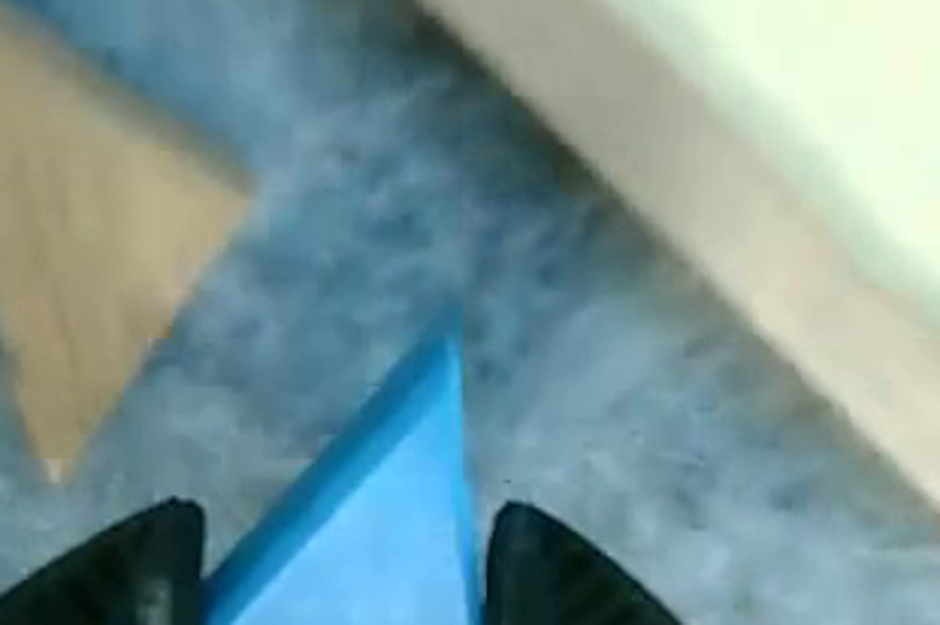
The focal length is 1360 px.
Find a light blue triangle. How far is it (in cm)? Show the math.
Pixel: (346, 605)
Opposite edges: (211, 590), (476, 565)
Size in pixels = sqrt((476 - 211)**2 + (590 - 565)**2) = 266 px
Actual size ~ 2.3 cm
Distance from the camera = focal length * actual size / size in pixels = 1360 * 2.3 / 266 = 11.8 cm
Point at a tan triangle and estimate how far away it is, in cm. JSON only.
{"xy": [98, 212], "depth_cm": 11.3}
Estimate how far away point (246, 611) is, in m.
0.116
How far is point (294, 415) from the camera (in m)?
0.130
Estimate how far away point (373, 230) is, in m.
0.121
